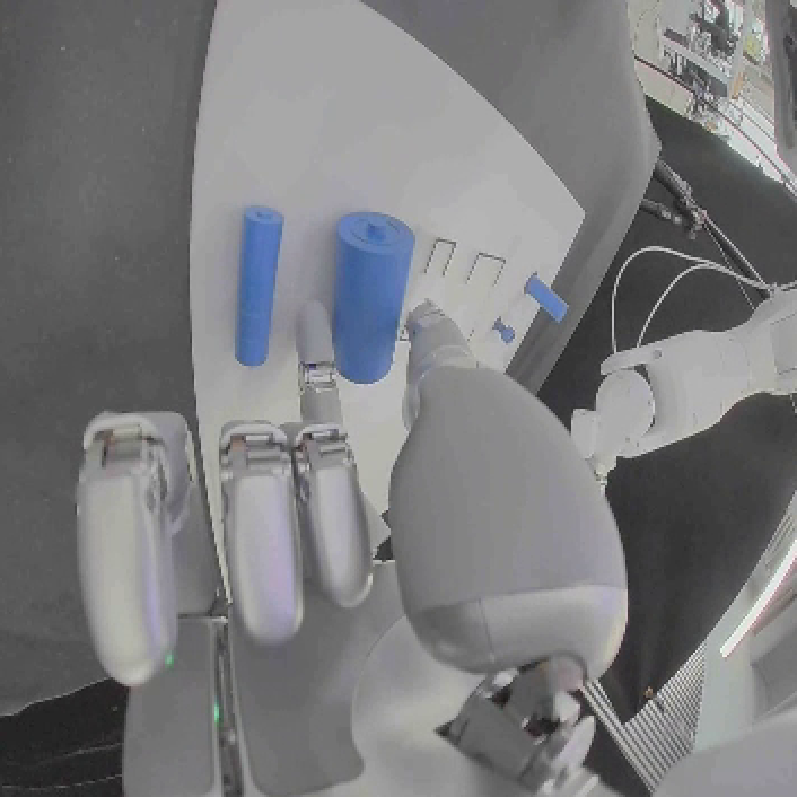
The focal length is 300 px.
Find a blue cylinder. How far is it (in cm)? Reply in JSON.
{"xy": [373, 254], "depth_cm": 11.1}
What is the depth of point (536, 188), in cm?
21.1
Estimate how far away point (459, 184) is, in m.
0.158
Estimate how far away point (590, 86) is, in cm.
18.0
